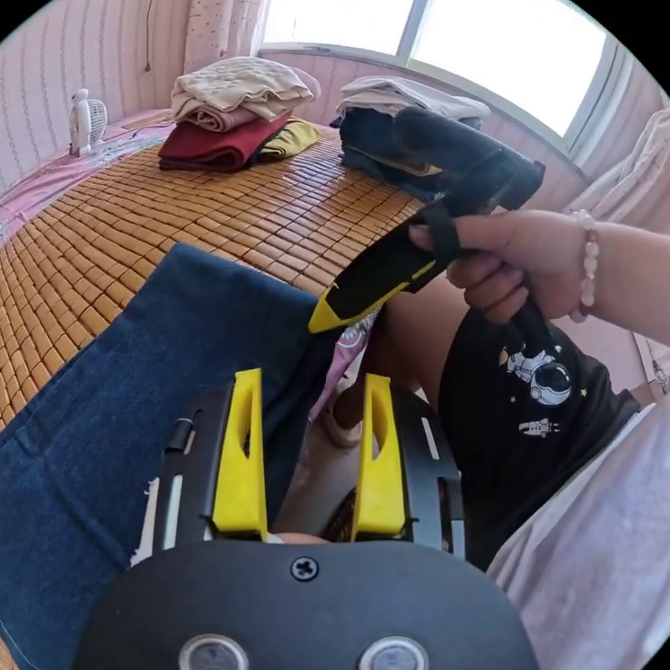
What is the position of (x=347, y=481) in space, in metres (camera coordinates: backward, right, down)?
(-0.759, 0.048, 0.490)

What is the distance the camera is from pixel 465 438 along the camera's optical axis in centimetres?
26.8

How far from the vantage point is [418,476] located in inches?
2.74

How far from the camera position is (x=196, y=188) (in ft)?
1.568

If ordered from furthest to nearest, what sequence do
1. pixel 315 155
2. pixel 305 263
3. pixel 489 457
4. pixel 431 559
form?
pixel 315 155 → pixel 305 263 → pixel 489 457 → pixel 431 559

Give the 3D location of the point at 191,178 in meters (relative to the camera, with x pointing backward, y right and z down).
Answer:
(-0.504, -0.341, -0.403)

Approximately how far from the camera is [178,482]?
58mm

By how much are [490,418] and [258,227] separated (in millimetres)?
451

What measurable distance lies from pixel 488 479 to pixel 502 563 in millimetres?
106

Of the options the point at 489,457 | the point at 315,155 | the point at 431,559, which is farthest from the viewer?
the point at 315,155

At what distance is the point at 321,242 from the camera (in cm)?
42.5

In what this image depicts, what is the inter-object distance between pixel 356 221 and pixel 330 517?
0.835m

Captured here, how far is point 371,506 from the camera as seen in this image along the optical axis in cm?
6.0

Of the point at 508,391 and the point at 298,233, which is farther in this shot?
the point at 298,233

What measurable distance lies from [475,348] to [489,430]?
0.325 ft

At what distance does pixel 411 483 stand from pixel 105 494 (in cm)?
26.8

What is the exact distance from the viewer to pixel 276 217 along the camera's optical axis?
17.50 inches

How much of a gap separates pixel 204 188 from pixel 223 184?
0.143 ft

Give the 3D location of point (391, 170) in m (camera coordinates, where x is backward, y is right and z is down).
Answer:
(-0.609, 0.157, -0.450)

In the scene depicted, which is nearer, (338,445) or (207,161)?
(207,161)

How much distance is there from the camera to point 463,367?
291mm

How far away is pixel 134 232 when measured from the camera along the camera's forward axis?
0.363 m
